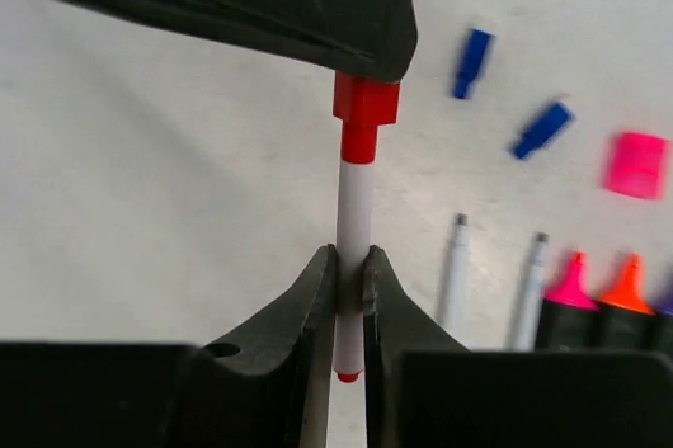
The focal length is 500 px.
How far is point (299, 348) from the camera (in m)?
0.081
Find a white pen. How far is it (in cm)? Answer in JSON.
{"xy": [521, 336], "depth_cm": 25.8}
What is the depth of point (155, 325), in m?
0.250
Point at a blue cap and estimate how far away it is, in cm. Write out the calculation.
Pixel: (553, 121)
Endpoints: (514, 155), (564, 108)
Span in the image = sqrt((564 - 514)^2 + (155 - 108)^2) = 69 px
Actual span ≈ 3.4 cm
Depth = focal length * actual span / span in the image = 500 * 3.4 / 69 = 24.6 cm
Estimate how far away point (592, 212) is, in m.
0.262
